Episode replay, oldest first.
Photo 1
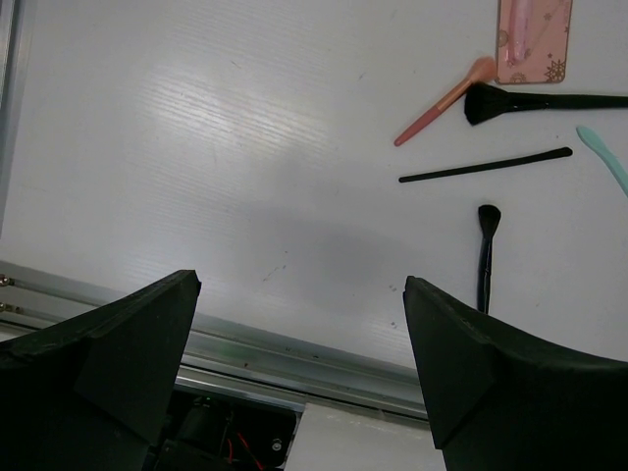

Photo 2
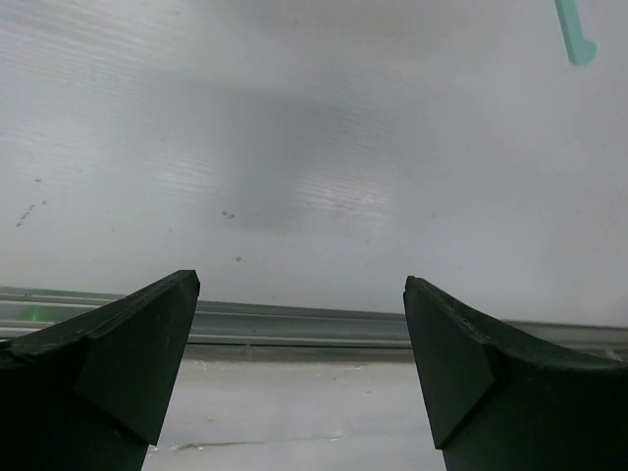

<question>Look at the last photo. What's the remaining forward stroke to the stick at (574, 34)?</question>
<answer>0.187 metres</answer>
